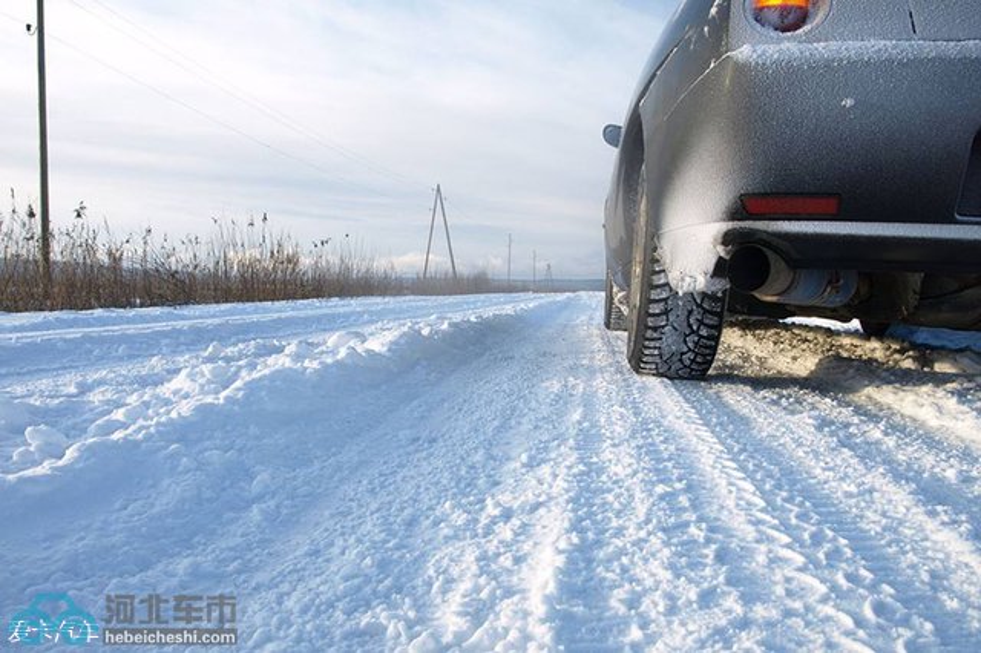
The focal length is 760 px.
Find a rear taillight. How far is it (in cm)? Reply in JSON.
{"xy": [791, 204], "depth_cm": 139.6}
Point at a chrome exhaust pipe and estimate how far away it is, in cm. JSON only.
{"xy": [788, 279], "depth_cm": 167.7}
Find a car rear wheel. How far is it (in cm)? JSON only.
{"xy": [667, 313], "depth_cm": 183.0}
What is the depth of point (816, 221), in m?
1.390
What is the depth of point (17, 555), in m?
0.950
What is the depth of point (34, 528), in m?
1.005
